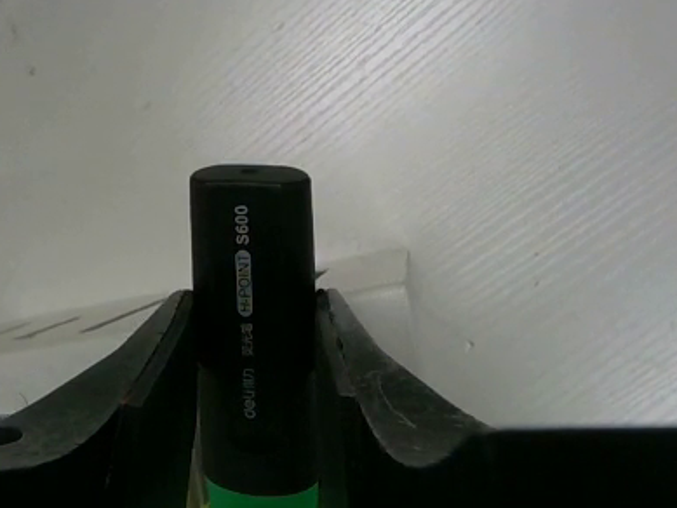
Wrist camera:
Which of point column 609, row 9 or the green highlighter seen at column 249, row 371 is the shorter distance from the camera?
Closer: the green highlighter seen at column 249, row 371
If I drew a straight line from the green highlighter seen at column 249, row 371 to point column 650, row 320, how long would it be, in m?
It comes to 0.206 metres.
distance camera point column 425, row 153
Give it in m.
Its depth is about 0.290 metres.
